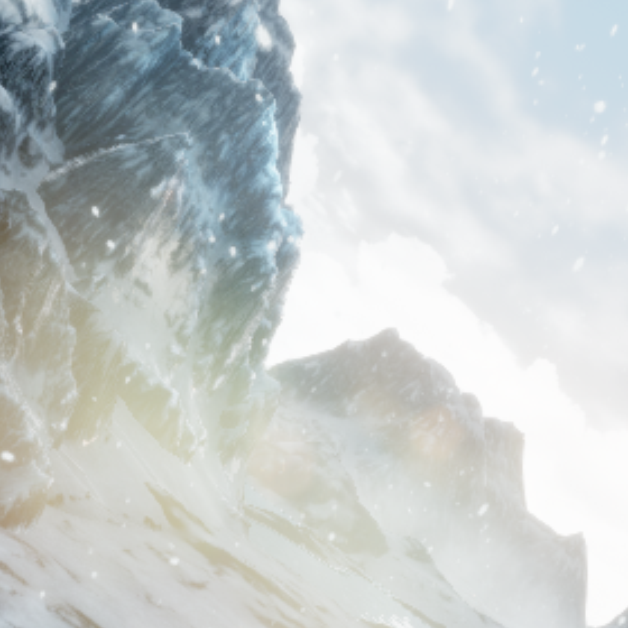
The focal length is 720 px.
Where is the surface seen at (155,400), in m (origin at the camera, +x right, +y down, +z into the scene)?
(-4.69, 2.76, 21.86)

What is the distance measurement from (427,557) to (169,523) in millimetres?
46778

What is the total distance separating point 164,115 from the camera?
28.6 meters

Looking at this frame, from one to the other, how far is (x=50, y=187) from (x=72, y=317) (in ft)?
28.5

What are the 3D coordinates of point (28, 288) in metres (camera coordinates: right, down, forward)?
(-5.21, -0.32, 14.00)

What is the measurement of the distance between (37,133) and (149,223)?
13.7 ft

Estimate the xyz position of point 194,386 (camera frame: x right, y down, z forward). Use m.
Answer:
(-4.47, 2.96, 27.53)

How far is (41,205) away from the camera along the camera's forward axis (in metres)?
23.5

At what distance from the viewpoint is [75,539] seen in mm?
12344

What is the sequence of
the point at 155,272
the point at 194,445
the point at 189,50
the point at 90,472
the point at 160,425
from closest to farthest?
the point at 90,472 → the point at 160,425 → the point at 194,445 → the point at 155,272 → the point at 189,50

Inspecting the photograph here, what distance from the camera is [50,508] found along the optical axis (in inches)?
519

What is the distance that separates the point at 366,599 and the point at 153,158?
82.0 feet

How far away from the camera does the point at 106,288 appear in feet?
78.9

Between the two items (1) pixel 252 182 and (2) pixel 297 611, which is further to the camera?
(1) pixel 252 182

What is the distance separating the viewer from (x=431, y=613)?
49.3 meters

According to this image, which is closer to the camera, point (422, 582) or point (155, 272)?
point (155, 272)

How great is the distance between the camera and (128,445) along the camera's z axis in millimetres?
19313

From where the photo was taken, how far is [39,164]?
24.6 meters

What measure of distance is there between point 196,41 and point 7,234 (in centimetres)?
1981

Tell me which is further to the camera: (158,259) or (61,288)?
(158,259)

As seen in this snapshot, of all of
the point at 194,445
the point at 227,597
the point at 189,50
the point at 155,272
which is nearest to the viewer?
the point at 227,597

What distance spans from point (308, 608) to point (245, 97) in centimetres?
2017

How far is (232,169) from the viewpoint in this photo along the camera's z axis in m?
29.9
